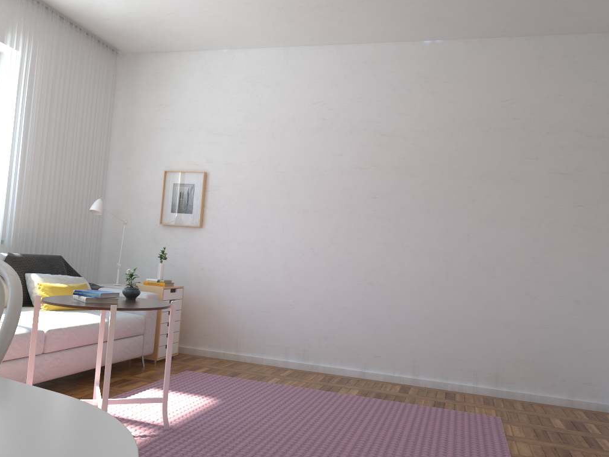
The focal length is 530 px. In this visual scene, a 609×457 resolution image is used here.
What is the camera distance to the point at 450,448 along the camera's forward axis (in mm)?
2833

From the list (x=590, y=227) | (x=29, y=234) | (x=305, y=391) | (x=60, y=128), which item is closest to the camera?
(x=305, y=391)

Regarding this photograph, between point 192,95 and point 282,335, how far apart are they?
2.45 m

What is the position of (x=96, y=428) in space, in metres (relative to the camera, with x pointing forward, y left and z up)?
(0.53, 0.21, -0.20)

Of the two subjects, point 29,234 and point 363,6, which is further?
point 29,234

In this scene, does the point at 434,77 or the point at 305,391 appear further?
the point at 434,77

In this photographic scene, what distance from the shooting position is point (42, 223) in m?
4.51

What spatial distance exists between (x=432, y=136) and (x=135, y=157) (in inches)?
114

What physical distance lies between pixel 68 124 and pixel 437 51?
327 cm

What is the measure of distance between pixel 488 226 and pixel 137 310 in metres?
2.94

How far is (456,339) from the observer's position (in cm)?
431

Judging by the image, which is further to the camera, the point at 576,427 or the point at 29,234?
the point at 29,234

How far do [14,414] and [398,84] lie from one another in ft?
14.6

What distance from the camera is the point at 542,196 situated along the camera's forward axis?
13.8 ft

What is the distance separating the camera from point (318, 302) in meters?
4.66

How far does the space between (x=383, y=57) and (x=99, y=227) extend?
10.4 ft

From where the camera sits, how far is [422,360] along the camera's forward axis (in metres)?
4.37

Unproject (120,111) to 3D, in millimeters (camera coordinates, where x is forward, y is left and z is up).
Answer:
(5401, 1857, 1183)

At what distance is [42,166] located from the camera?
14.7 feet

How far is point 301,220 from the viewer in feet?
15.6

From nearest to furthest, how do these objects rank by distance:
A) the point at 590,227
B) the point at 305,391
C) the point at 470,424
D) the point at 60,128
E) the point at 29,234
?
the point at 470,424 < the point at 305,391 < the point at 590,227 < the point at 29,234 < the point at 60,128

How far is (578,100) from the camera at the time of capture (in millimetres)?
4200

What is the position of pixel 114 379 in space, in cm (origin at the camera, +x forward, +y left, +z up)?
(380, 136, -109)
